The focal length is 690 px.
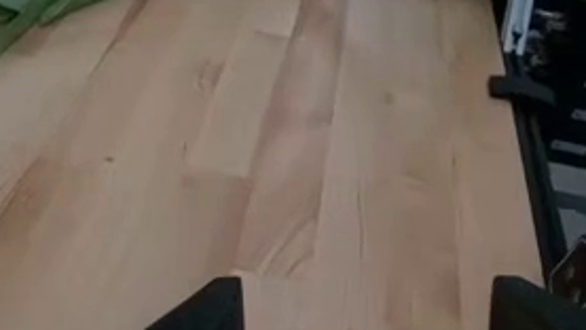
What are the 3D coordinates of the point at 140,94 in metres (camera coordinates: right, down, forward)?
(-0.115, -0.053, 0.522)

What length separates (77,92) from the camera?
1.681 feet

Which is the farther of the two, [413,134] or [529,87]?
[529,87]

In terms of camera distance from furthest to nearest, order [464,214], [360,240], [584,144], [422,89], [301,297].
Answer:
[584,144]
[422,89]
[464,214]
[360,240]
[301,297]

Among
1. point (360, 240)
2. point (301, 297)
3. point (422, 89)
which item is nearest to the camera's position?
point (301, 297)

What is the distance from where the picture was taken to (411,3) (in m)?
0.701

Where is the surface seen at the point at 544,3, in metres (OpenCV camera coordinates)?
(0.270, -0.173, 0.731)

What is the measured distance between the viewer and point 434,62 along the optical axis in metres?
0.623

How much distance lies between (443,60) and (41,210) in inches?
14.80

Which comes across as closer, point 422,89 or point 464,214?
point 464,214

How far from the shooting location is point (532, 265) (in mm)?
449

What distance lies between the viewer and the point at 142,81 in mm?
534

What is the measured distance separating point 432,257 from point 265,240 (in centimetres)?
10.9

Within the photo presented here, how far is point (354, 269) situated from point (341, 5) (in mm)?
334

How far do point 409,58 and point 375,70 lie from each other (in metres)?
0.043

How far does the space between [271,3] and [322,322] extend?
0.362 meters

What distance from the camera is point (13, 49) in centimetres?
53.9

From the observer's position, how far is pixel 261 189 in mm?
464

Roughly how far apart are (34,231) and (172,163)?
0.334ft

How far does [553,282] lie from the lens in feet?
1.382

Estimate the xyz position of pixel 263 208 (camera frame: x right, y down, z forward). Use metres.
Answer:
(-0.019, 0.029, 0.451)

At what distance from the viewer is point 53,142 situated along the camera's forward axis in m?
0.468

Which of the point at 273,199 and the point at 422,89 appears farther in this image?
the point at 422,89
